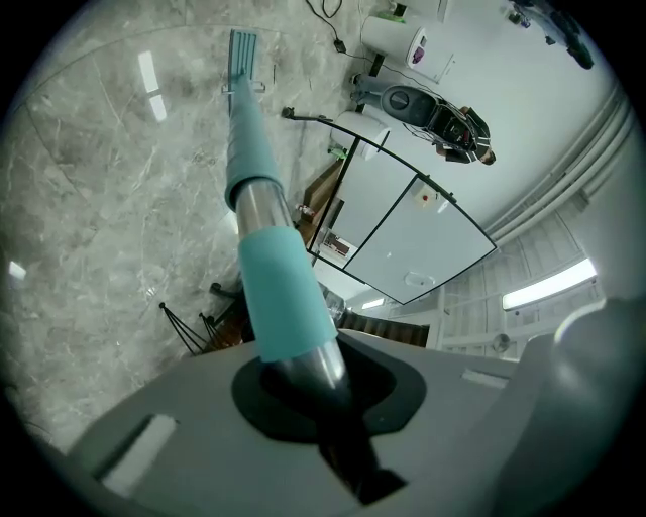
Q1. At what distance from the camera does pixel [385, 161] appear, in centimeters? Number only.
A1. 192.3

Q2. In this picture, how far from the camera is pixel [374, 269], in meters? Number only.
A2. 1.530

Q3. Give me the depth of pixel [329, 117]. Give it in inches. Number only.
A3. 43.5

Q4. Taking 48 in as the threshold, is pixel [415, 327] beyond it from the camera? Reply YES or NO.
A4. YES

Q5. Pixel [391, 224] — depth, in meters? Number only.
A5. 1.122

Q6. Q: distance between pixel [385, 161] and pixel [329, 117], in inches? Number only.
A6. 46.6

